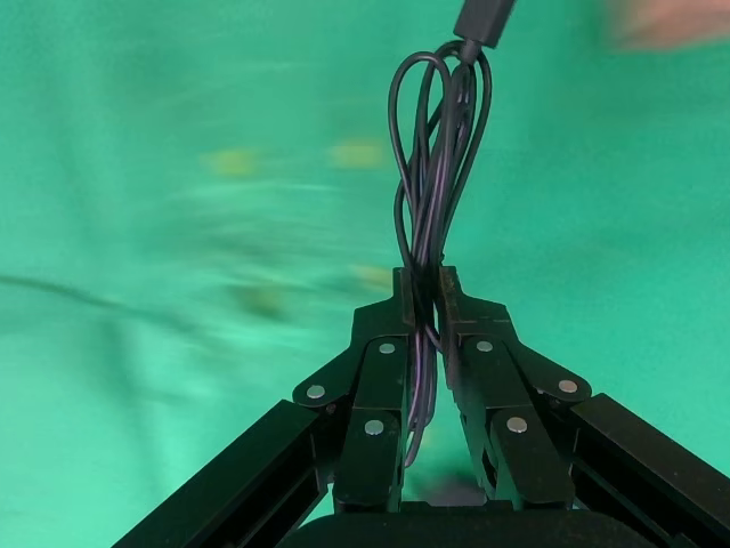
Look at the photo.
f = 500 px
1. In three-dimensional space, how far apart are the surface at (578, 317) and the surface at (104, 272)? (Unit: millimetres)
I get 236 mm.
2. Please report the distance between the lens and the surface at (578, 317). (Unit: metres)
That's 0.264 m.
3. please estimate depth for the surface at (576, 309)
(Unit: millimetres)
263 mm or so.
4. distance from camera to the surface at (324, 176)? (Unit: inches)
I'd say 9.2 in.
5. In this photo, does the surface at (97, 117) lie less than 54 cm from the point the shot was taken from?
yes
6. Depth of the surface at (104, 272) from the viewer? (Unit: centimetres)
22.7 cm or so.
